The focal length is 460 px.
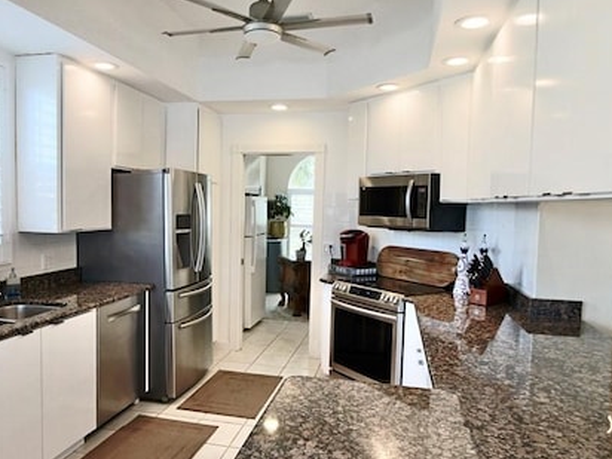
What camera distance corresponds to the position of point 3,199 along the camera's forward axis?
8.84ft

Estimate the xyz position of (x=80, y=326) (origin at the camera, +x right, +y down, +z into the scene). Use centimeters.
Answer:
(-131, 56, 259)

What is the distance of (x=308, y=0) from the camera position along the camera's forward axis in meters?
3.12

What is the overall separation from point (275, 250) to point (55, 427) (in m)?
5.03

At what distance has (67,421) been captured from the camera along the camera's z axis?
250 centimetres

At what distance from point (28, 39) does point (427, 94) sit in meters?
2.59

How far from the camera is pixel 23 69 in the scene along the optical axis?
2.74 m

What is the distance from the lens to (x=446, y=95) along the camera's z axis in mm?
3246

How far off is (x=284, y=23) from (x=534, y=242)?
178cm

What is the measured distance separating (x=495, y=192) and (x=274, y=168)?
18.5ft

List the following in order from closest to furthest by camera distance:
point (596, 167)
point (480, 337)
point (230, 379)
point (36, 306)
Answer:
1. point (596, 167)
2. point (480, 337)
3. point (36, 306)
4. point (230, 379)

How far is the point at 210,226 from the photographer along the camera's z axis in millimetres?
3806

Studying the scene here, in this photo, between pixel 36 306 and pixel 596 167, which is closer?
pixel 596 167

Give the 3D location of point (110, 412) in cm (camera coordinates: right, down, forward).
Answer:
(-129, 120, 294)

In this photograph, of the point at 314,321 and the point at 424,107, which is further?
the point at 314,321

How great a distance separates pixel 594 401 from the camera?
53.6 inches

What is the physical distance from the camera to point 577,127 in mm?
1335

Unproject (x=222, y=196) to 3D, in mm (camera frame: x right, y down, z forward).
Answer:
(-861, -332, 4597)

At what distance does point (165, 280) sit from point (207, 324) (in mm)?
713

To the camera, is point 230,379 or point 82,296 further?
point 230,379

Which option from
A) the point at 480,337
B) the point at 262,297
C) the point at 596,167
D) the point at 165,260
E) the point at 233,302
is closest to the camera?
the point at 596,167

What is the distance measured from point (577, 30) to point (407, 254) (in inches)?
97.3

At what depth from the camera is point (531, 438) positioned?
3.57 ft
